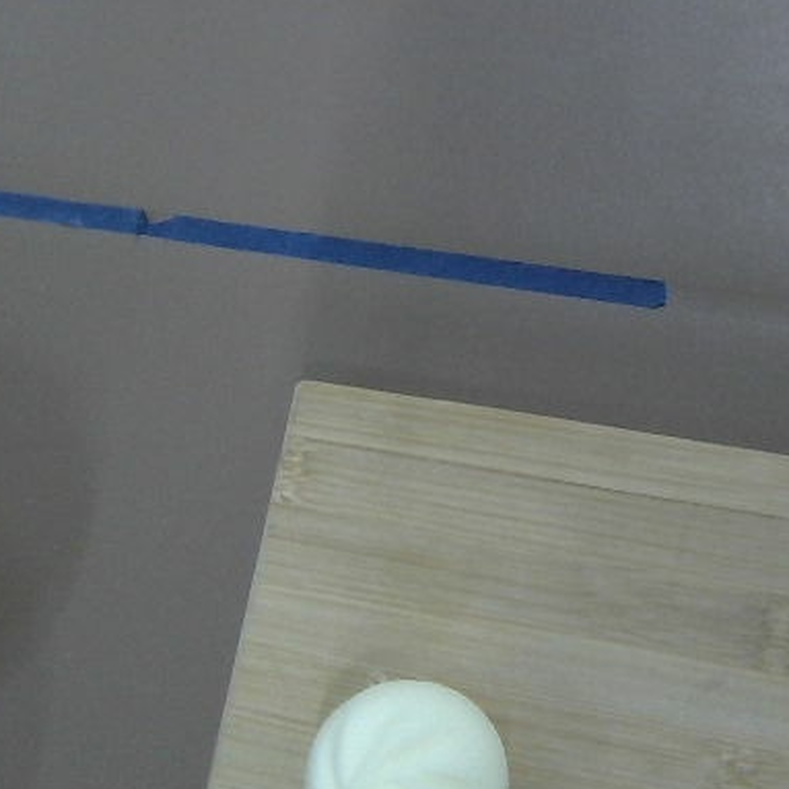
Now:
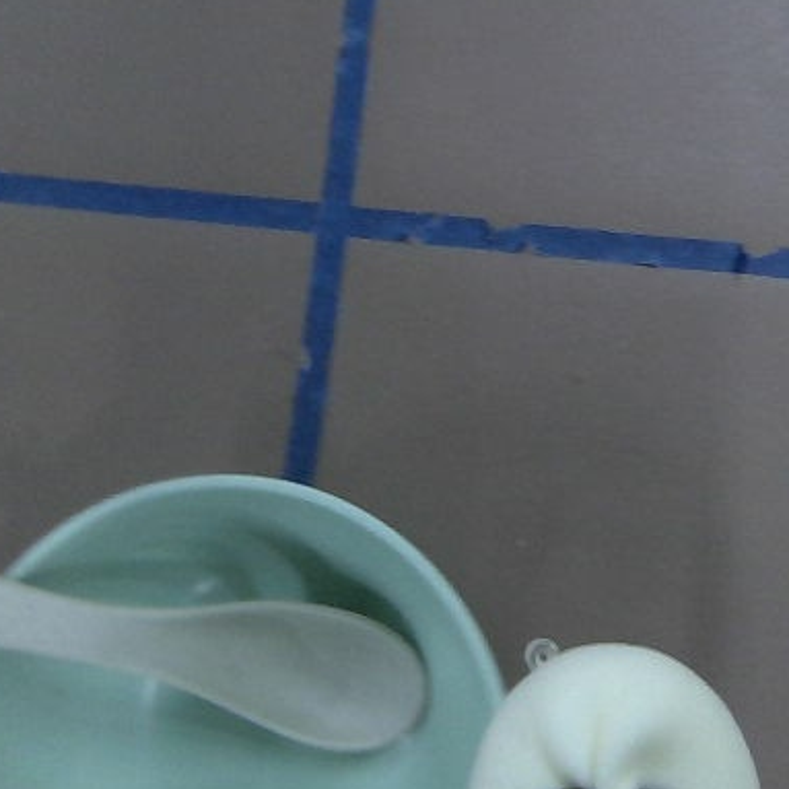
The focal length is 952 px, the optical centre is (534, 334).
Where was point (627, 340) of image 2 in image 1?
[44, 283]
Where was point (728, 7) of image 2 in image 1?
[171, 19]
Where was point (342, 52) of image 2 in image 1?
out of view
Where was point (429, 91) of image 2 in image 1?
out of view
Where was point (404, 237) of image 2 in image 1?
out of view
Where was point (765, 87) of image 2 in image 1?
[185, 85]
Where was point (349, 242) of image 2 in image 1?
out of view
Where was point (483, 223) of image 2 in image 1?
out of view
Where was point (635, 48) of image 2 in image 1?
[95, 51]
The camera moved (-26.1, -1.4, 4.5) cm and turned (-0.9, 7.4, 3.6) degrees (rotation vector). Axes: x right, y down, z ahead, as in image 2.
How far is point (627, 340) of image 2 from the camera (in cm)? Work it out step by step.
In image 1: (44, 283)
Lens distortion: small
Corrected for the turn = (44, 283) rotated by (0.9, -7.4, -3.6) degrees = (-127, 301)
Parallax in x = -127 - 627 = -754 px
Pixels from centre = -127 - 534 = -661 px
Depth = (focal length * move right - pixels from centre * move ahead) / parallax = (952 * (-26.1) - (-661) * 4.5) / (-754) = (-24847.2 - (-2974.5)) / (-754) = -21872.7 / (-754) = 29.0 cm
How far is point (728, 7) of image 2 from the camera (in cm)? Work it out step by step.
In image 1: (171, 19)
Lens distortion: small
Corrected for the turn = (171, 19) rotated by (0.9, -7.4, -3.6) degrees = (-2, 11)
Parallax in x = -2 - 728 = -730 px
Pixels from centre = -2 - 534 = -536 px
Depth = (focal length * move right - pixels from centre * move ahead) / parallax = (952 * (-26.1) - (-536) * 4.5) / (-730) = (-24847.2 - (-2412)) / (-730) = -22435.2 / (-730) = 30.7 cm
